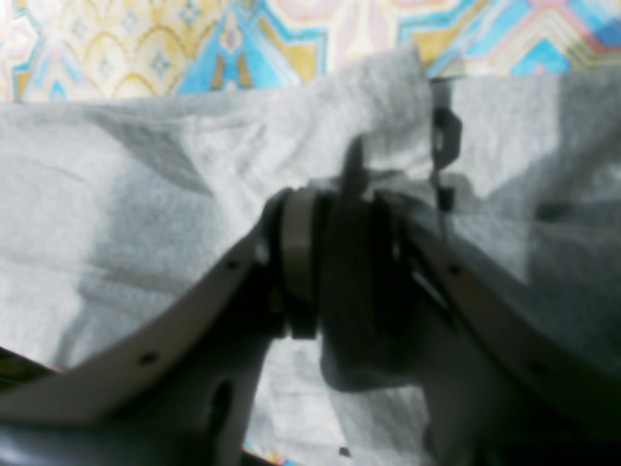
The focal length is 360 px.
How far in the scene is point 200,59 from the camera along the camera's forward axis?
173 millimetres

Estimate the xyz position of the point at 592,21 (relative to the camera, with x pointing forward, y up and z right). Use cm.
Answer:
(10.4, 6.7, 8.9)

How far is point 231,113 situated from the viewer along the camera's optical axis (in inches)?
5.91

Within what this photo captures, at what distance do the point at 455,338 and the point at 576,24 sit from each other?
11.0 centimetres

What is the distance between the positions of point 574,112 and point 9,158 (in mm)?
280

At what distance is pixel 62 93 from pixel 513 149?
0.797 ft

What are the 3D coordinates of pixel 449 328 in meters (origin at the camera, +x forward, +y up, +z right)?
(0.071, -0.020, 0.029)

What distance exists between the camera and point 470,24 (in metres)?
0.12

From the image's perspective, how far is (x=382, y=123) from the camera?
0.383ft

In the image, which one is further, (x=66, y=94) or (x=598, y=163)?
(x=66, y=94)

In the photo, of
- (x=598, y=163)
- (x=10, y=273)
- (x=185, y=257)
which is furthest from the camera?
(x=10, y=273)

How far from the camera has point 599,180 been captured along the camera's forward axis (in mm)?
96

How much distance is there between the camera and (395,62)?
117 millimetres

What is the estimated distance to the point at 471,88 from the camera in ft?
0.37

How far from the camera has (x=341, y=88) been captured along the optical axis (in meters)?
0.12

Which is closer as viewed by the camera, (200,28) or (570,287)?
(570,287)

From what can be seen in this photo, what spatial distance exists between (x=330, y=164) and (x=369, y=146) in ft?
0.05

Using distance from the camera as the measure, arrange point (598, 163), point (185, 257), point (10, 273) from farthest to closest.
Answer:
point (10, 273) → point (185, 257) → point (598, 163)

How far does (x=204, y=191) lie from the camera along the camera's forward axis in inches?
6.35

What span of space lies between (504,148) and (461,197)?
2.0 centimetres

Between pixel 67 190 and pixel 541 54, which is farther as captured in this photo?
pixel 67 190

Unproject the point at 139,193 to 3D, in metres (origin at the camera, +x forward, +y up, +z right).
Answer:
(0.176, 0.019, -0.081)

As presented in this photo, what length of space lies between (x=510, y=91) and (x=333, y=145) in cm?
6.0
